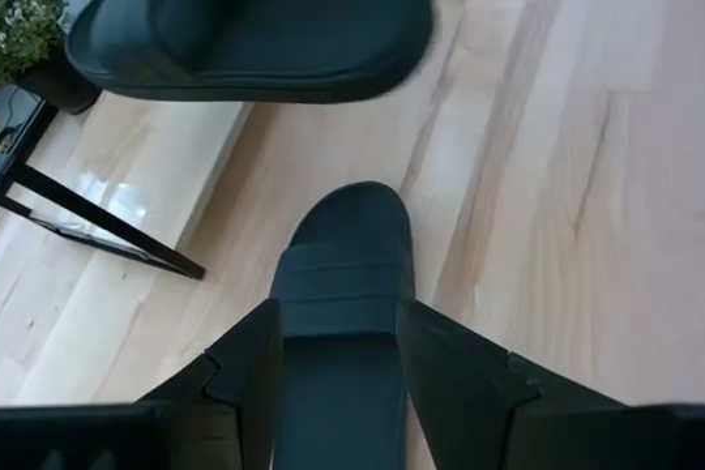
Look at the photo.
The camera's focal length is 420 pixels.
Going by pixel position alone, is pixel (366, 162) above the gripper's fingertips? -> yes
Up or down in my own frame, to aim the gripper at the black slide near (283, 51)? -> up
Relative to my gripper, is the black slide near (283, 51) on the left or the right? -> left
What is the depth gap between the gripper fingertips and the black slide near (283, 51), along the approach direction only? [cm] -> approximately 15.0 cm
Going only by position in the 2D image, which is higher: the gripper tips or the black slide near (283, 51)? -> the black slide near (283, 51)
